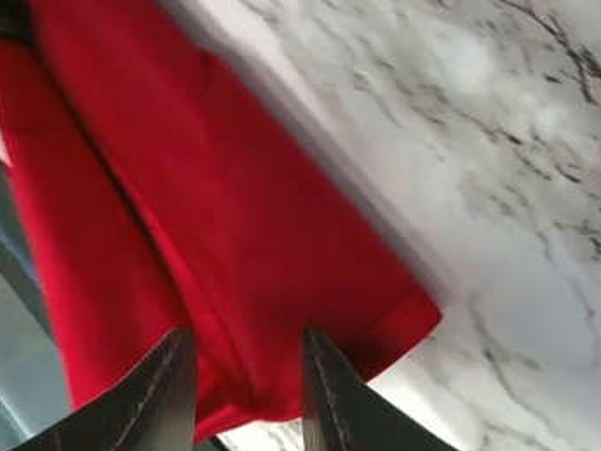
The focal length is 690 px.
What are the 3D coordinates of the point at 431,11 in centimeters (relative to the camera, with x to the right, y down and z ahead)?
(2.1, -3.5, 11.4)

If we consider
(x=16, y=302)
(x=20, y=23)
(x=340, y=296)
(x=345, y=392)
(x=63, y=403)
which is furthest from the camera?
(x=63, y=403)

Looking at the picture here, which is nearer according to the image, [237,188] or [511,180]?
[511,180]

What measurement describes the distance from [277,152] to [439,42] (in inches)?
1.98

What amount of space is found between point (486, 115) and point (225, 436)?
224 mm

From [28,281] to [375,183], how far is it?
307 millimetres

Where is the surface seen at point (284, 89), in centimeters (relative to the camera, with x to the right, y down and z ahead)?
(-0.4, -2.9, 15.0)

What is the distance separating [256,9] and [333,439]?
9.3cm

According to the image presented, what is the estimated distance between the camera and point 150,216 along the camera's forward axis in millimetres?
194

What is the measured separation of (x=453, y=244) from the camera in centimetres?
13.9

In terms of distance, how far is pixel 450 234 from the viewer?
138 mm

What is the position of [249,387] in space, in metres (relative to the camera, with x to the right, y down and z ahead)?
(-0.014, 0.045, 0.186)

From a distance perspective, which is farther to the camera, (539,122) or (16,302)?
(16,302)

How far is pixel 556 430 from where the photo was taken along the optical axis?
0.146 meters

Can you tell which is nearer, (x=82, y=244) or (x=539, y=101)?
(x=539, y=101)

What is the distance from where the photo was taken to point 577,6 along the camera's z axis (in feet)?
0.320

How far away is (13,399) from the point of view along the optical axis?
714mm

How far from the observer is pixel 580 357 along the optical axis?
13.1cm

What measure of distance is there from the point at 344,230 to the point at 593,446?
0.225 ft

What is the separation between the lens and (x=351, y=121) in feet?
0.463

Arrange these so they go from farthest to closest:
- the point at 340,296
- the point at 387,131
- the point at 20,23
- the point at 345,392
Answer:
the point at 20,23 > the point at 340,296 > the point at 387,131 > the point at 345,392

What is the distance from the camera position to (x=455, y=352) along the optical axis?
0.157 metres
